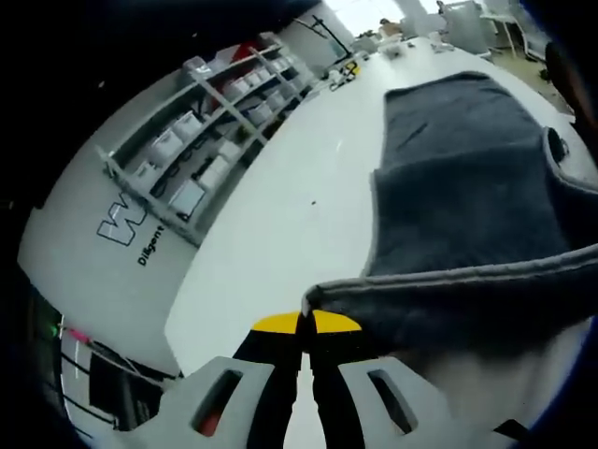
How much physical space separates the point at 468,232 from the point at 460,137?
0.602 feet

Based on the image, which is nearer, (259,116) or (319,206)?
(319,206)

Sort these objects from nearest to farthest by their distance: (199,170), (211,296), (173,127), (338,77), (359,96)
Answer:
1. (211,296)
2. (359,96)
3. (338,77)
4. (173,127)
5. (199,170)

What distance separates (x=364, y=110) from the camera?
52.6 cm

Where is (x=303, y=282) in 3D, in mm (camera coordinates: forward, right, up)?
(288, 1, -89)

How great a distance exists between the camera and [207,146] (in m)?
2.576

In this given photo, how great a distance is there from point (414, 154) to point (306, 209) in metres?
0.232

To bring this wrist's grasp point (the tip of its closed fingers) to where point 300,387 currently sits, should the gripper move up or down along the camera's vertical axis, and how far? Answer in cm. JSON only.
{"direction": "down", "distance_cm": 14.7}

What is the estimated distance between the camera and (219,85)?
2.761m

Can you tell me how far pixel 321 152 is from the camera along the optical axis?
52.2 cm

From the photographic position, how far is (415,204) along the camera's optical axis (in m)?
0.223

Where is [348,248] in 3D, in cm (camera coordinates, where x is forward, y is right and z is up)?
(27.2, 6.5, -3.5)

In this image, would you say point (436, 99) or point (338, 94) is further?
point (338, 94)

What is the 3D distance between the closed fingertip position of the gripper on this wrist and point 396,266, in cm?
12.9

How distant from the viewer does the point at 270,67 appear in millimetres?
3175

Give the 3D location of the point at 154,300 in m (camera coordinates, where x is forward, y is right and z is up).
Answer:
(1.968, -1.990, -1.037)

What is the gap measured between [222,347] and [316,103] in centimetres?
123.9

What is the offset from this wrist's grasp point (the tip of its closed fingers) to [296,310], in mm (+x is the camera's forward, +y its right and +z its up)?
(139, -6, -72)

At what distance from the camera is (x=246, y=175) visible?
37.41 inches

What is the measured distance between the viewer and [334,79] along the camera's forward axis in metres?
1.016

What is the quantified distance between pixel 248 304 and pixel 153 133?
9.537 ft

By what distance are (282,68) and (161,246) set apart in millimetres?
4534

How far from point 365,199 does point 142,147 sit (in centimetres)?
298.3

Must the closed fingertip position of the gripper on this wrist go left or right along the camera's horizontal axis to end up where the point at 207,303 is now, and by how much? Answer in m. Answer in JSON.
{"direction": "left", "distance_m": 0.246}

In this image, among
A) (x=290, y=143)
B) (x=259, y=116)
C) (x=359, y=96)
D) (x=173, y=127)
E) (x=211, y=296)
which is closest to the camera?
(x=211, y=296)

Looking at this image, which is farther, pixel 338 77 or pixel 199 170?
pixel 199 170

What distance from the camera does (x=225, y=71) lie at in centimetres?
238.5
